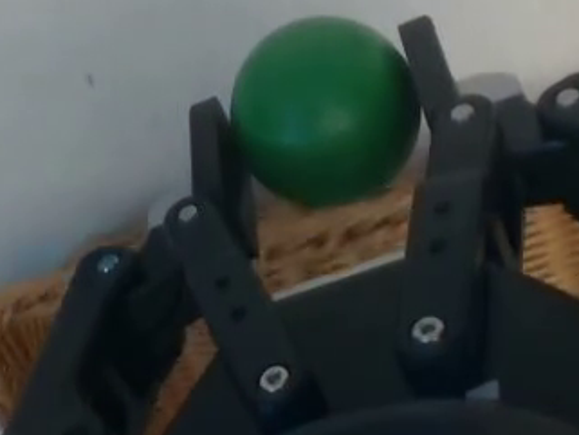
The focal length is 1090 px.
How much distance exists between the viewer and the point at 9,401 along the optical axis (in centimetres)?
40.9

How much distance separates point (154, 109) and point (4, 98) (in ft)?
0.182

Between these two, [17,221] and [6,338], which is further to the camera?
[17,221]

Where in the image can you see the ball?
(321, 107)

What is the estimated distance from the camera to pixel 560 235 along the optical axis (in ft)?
1.418

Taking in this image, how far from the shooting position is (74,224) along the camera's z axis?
438 millimetres

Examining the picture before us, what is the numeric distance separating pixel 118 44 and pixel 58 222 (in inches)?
3.43

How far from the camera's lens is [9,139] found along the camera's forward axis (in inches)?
16.22

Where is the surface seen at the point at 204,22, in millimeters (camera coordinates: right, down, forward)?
(-29, -68, 383)

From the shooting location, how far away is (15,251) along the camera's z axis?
1.466ft

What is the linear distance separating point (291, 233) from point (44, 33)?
113 mm

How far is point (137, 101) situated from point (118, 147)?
0.073 ft

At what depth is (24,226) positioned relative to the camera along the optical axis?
439mm

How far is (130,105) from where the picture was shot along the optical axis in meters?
0.404

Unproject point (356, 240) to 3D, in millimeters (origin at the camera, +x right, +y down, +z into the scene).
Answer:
(22, 8, 368)

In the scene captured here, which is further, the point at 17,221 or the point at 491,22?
the point at 17,221

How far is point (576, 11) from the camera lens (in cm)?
38.3
